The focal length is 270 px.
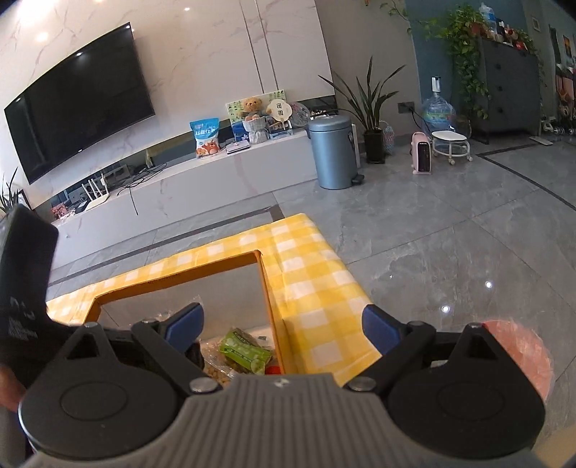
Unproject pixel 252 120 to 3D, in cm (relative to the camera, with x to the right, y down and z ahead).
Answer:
(-19.1, -73.4, 148.3)

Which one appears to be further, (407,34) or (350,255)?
(407,34)

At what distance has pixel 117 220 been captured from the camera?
1499 millimetres

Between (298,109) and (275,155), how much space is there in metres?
0.390

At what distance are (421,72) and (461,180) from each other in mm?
1032

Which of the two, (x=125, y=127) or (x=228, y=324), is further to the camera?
(x=125, y=127)

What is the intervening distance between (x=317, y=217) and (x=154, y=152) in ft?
3.908

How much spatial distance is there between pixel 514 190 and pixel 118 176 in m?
2.484

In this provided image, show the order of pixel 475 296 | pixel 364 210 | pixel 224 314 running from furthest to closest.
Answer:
pixel 364 210
pixel 475 296
pixel 224 314

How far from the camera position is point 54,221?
5.052 feet

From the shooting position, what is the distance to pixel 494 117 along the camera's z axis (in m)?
1.574

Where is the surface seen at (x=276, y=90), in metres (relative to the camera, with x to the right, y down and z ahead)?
(-0.057, -0.996, 1.560)

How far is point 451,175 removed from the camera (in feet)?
4.427

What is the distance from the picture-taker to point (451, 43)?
1.408 meters

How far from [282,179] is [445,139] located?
110.3 centimetres

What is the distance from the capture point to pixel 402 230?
1.051 m

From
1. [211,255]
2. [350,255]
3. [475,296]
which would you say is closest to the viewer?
[211,255]

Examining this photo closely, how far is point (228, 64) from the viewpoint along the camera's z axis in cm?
140.8

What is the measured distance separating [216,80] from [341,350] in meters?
1.708

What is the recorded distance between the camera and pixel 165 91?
54.96 inches

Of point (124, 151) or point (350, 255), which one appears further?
point (124, 151)

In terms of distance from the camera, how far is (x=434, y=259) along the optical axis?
86.7cm

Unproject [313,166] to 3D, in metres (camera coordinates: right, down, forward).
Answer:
(0.173, -0.474, 1.611)
